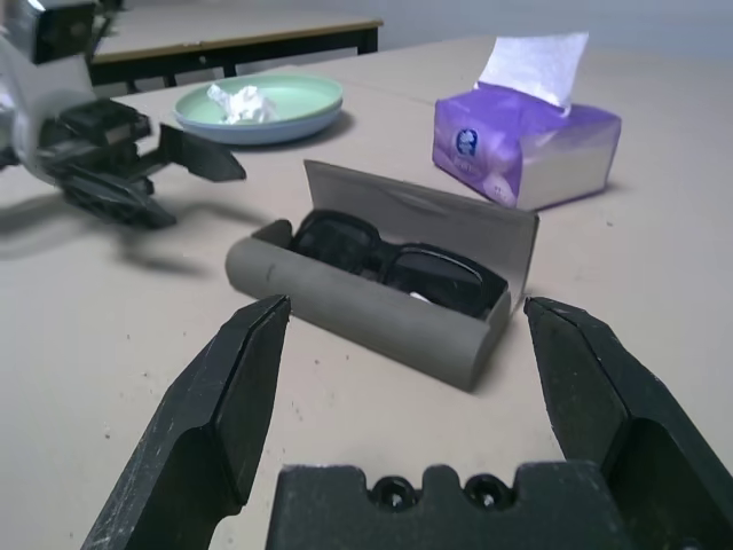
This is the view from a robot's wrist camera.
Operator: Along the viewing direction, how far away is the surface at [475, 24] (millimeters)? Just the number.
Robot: 1577
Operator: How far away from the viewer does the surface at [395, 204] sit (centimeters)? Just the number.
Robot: 27
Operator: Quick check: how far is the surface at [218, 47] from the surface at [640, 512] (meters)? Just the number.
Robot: 1.33
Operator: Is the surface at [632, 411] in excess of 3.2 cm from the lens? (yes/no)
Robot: Yes
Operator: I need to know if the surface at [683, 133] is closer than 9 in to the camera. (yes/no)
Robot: No
